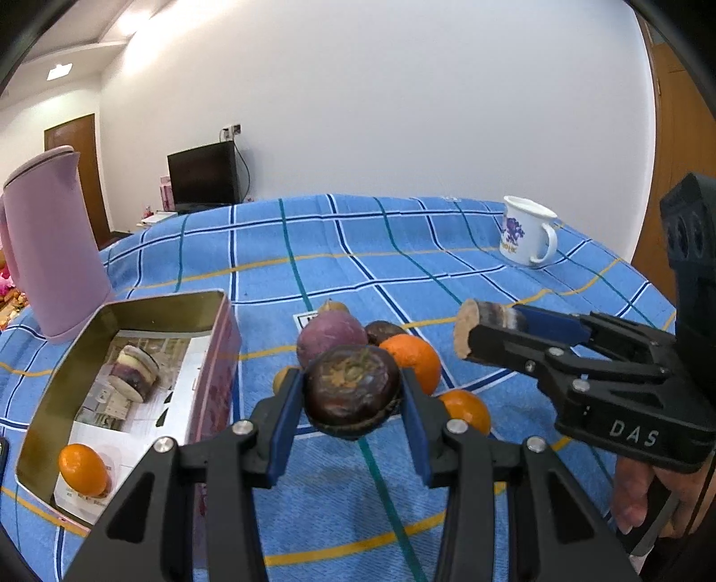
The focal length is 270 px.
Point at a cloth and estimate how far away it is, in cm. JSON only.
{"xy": [351, 512], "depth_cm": 11.6}
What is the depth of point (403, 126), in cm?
114.1
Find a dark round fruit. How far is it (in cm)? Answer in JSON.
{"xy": [351, 384], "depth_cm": 10.3}
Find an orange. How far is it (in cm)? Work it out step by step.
Position in the image: (408, 350)
Opposite edges: (394, 335), (439, 381)
Apparent size = √((439 − 394)² + (381 − 335)²) = 64 px
True size ≈ 4.1 cm
Depth = focal length × true size / apparent size = 270 × 4.1 / 64 = 17.3 cm
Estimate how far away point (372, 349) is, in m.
0.12
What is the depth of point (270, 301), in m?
0.28
